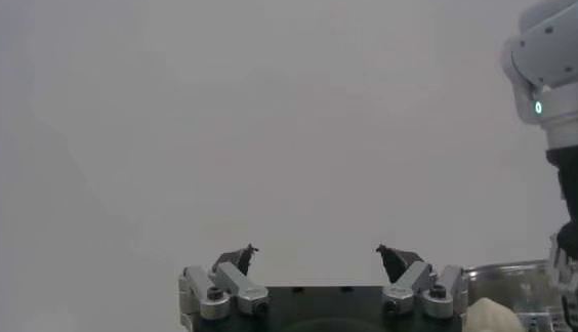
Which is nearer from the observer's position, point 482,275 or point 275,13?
point 482,275

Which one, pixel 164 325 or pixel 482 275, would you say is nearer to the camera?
pixel 482 275

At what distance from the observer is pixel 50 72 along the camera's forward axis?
2.195ft

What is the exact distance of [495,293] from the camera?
0.473 m

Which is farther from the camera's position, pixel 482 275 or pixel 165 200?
pixel 165 200

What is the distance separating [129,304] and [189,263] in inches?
5.61

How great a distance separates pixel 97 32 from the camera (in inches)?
26.29

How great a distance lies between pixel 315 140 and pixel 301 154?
37 millimetres

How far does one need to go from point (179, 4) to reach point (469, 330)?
2.398 feet

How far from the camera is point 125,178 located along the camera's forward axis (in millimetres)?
670

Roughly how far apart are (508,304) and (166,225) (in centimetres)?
59.8

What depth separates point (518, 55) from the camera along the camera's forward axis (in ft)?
0.999

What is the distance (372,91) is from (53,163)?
2.108 ft

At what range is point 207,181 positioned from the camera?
66.9 cm

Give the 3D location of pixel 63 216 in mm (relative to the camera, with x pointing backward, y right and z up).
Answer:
(-668, -444, -100)

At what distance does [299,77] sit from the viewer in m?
0.672

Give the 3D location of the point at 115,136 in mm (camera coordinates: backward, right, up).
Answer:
(-670, -341, 57)

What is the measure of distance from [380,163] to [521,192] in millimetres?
283

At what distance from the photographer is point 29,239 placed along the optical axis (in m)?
0.666

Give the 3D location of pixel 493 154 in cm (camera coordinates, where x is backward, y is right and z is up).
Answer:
(-65.4, 40.6, 2.3)

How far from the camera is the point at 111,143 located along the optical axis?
670 millimetres
